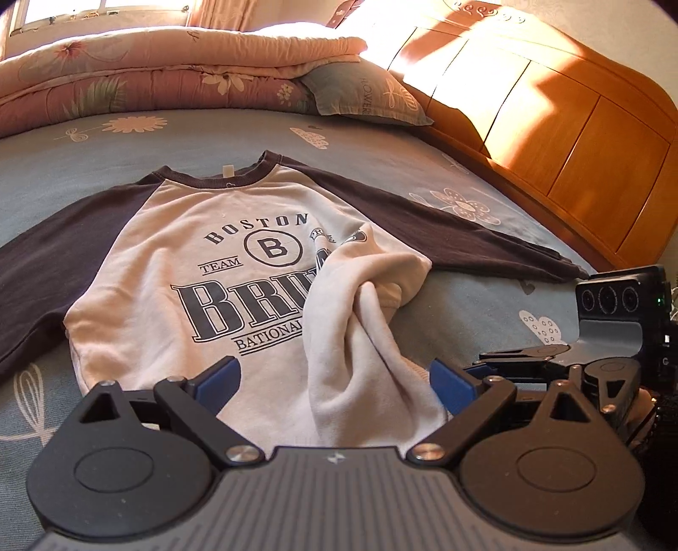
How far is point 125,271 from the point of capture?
0.741ft

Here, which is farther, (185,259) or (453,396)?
(185,259)

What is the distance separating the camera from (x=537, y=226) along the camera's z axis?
0.70 metres

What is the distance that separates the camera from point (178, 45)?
0.54 m

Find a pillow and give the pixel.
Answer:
(369, 98)

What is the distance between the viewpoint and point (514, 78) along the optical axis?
0.71 metres

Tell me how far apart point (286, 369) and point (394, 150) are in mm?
718

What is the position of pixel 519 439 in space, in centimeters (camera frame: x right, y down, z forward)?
(4.2, 3.5, 5.8)

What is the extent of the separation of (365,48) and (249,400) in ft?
3.56

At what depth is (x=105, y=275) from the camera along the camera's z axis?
0.21m

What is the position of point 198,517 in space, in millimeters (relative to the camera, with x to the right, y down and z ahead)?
(-25, 41, 41)

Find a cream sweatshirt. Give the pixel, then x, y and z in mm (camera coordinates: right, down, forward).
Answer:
[178,288], at (-131, 2, 240)

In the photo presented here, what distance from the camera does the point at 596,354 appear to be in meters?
0.17

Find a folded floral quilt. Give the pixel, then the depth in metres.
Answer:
(170, 81), 0.584 metres

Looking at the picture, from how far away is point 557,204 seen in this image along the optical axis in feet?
2.30

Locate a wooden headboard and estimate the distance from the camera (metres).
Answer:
[572, 127], 0.616 metres

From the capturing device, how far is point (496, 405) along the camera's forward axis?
2.90 inches

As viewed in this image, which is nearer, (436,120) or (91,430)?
(91,430)

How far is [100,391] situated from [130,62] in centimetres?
82.8

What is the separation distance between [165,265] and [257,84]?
722mm

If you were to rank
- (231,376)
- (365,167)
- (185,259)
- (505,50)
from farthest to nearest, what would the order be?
(505,50) → (365,167) → (185,259) → (231,376)

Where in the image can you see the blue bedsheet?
(475,305)
